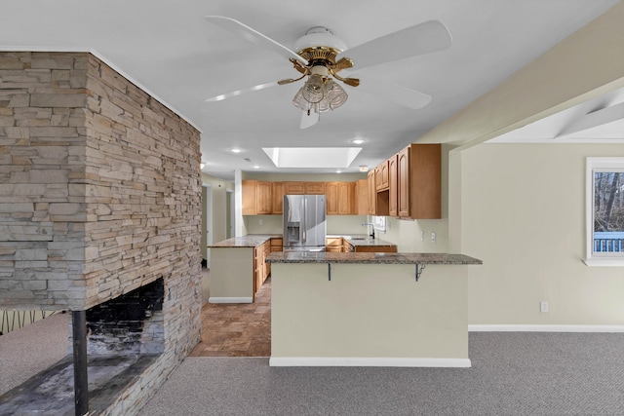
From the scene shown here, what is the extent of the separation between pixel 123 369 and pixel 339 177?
219 inches

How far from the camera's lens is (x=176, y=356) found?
2.67 meters

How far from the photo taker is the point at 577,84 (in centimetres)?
155

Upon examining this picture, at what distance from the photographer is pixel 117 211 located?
1.87 meters

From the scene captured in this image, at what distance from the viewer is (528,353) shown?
2.93 meters

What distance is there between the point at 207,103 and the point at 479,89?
2079mm

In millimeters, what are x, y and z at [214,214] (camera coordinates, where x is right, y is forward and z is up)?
(-2293, 7336, -161)

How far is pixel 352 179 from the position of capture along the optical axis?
7.08 m

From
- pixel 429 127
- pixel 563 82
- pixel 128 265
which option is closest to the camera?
pixel 563 82

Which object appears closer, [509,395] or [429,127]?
[509,395]

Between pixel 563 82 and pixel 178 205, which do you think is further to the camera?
pixel 178 205

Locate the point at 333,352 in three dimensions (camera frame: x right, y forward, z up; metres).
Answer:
(0.19, 2.74, -1.27)

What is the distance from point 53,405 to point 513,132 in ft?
14.3

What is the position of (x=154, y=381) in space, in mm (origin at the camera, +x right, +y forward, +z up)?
(-1162, 2291, -1281)

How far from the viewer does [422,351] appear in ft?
8.95

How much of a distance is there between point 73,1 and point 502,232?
3975 mm

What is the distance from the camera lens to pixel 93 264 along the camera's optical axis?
5.47 ft

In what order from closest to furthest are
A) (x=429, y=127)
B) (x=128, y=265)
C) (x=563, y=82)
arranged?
1. (x=563, y=82)
2. (x=128, y=265)
3. (x=429, y=127)

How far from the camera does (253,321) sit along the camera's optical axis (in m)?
3.86

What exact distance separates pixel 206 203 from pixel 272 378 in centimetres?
542

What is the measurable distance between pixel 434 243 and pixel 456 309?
0.83 m

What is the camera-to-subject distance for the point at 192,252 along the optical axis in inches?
117

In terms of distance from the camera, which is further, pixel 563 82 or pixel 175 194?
pixel 175 194
